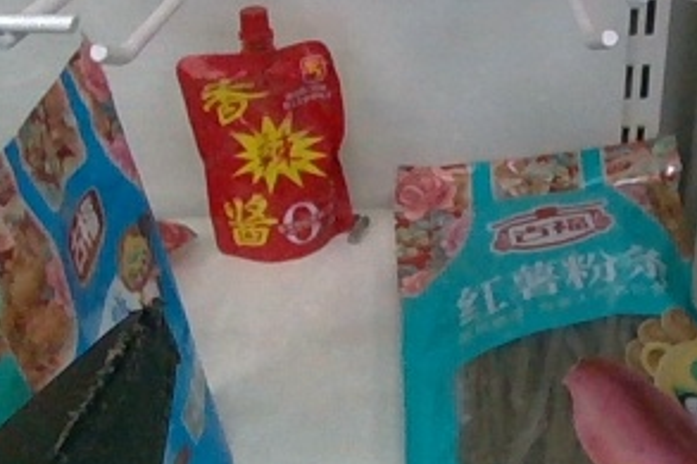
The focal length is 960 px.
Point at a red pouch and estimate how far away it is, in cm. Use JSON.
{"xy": [260, 103], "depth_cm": 60.3}
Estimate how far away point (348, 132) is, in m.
0.670
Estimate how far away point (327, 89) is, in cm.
61.2
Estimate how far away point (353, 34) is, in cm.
63.6
